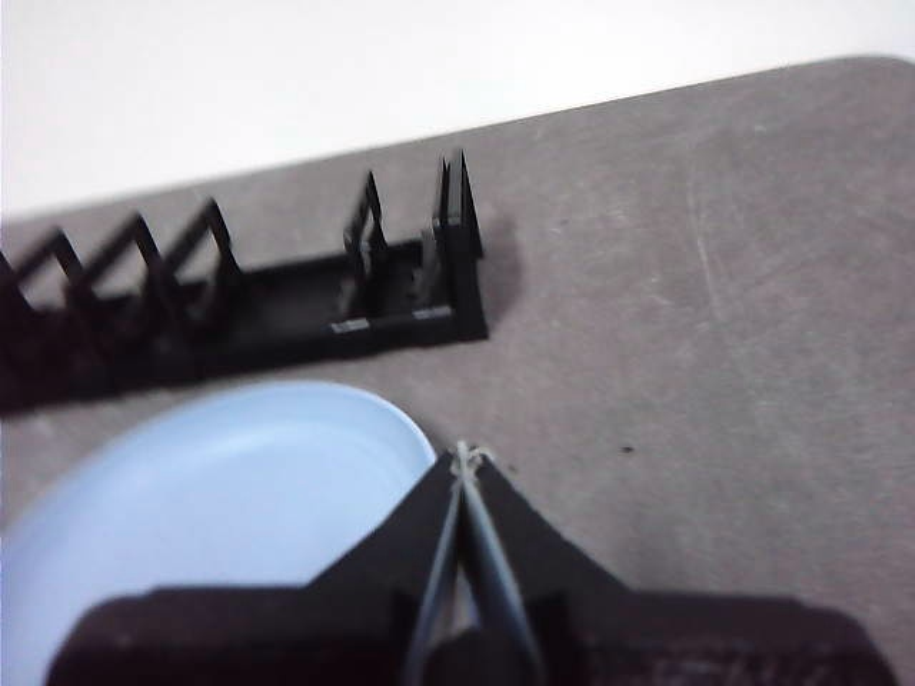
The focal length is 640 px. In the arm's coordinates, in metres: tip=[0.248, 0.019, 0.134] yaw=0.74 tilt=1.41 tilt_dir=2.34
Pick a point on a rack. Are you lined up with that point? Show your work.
Rack: pixel (259, 306)
Where the gripper would land if lowered vertically: below the image
Offset right in the image: about -0.167 m
Offset up in the image: about 0.302 m
Image right, in the arm's axes = (cos(yaw), sin(yaw)) = (cos(0.74), sin(0.74)) = (0.738, 0.674)
Image up, in the arm's axes = (-sin(yaw), cos(yaw)) = (-0.674, 0.738)
Move = offset right * image right + offset up * image up = -0.167 * (0.738, 0.674) + 0.302 * (-0.674, 0.738) = (-0.327, 0.110) m
New position = tip + move = (0.248, 0.019) + (-0.327, 0.110) = (-0.079, 0.129) m
Length of the move = sqrt((-0.327)^2 + 0.110^2) = 0.345 m
Lined up (within 0.02 m)? 0.345 >= 0.02, so no
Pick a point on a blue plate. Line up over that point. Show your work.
Blue plate: pixel (216, 516)
Where the gripper would land if lowered vertically: below the image
Offset right in the image: about -0.143 m
Offset up in the image: about 0.120 m
Image right, in the arm's axes = (cos(yaw), sin(yaw)) = (cos(0.74), sin(0.74)) = (0.738, 0.674)
Image up, in the arm's axes = (-sin(yaw), cos(yaw)) = (-0.674, 0.738)
Move = offset right * image right + offset up * image up = -0.143 * (0.738, 0.674) + 0.120 * (-0.674, 0.738) = (-0.186, -0.008) m
New position = tip + move = (0.248, 0.019) + (-0.186, -0.008) = (0.062, 0.011) m
Length of the move = sqrt((-0.186)^2 + (-0.008)^2) = 0.186 m
Lined up before the move (within 0.02 m)? 0.186 >= 0.02, so no
